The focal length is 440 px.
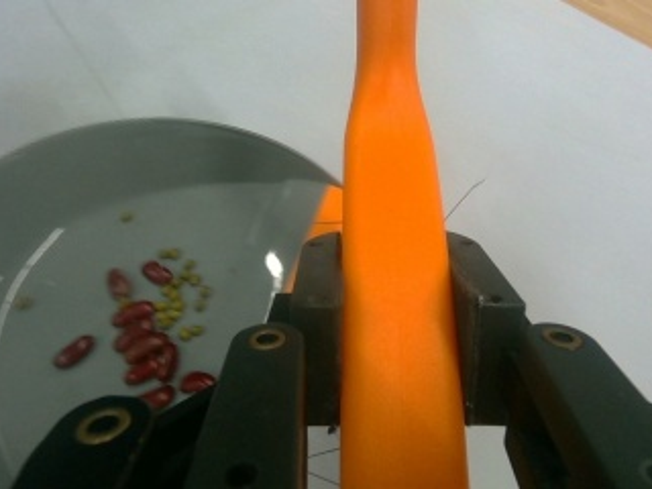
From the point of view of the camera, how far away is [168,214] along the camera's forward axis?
218 millimetres

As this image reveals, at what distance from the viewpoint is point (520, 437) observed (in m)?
0.071

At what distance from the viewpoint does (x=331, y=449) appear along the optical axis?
16.1cm

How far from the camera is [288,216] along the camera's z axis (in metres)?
0.215

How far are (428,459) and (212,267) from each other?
0.149 m

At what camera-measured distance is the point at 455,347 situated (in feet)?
0.266

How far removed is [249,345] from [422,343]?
3.2 centimetres

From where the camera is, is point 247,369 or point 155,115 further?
point 155,115

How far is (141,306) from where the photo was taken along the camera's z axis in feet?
0.629

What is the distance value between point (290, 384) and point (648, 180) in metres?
0.237

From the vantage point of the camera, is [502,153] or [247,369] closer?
[247,369]

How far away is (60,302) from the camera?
196 millimetres

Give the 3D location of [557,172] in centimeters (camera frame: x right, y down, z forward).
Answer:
(12.0, -3.7, 22.3)

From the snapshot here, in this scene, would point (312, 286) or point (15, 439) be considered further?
point (15, 439)

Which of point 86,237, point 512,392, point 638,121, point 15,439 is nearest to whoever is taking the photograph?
point 512,392

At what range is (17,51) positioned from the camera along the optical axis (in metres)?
0.288

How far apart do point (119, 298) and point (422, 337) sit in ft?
0.514

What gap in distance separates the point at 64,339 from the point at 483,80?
0.839 feet

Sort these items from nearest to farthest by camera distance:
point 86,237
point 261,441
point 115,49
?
1. point 261,441
2. point 86,237
3. point 115,49

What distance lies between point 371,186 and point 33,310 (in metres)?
0.170

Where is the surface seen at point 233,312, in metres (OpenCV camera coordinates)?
(-0.039, 0.029, 0.190)

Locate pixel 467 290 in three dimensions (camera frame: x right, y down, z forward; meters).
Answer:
(0.026, 0.008, 0.079)

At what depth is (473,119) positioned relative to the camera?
244 mm
